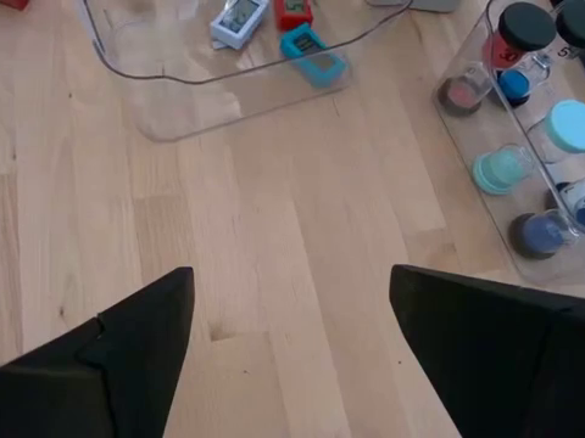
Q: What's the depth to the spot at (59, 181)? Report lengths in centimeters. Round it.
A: 33 centimeters
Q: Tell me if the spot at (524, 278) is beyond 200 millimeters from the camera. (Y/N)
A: Y
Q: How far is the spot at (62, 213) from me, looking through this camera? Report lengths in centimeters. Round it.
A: 32 centimeters
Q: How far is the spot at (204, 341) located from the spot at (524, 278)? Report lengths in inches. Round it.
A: 12 inches
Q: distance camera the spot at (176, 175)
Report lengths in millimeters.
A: 351 millimeters
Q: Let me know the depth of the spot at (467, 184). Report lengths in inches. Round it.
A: 16 inches
